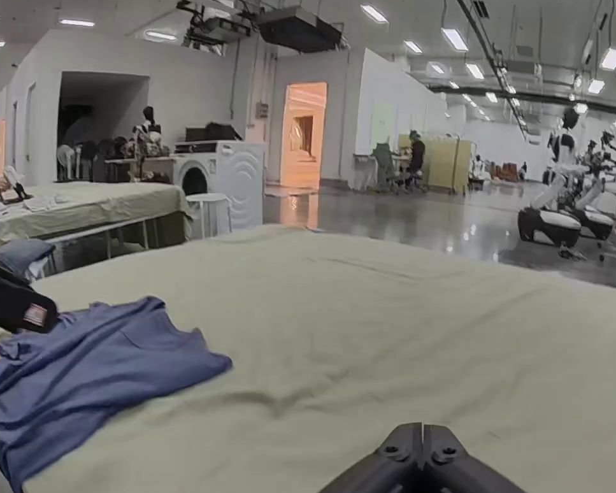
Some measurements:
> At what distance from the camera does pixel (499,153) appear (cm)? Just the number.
689
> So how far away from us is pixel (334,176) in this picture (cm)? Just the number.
781
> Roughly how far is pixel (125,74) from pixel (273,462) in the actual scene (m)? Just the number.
7.47
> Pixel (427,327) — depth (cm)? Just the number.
58
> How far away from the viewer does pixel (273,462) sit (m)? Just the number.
0.31
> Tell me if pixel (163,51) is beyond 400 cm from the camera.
Yes
